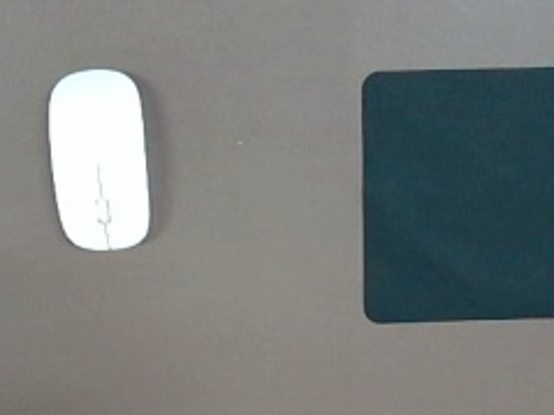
Input: Can you estimate how long the mouse @ (100, 161) is, in centimeters? Tell me briefly.
Output: It measures roughly 11.4 cm.
Input: Grasp planning: width of the mouse @ (100, 161), in centimeters? Tell me briefly.
Output: The mouse @ (100, 161): about 6.0 cm.
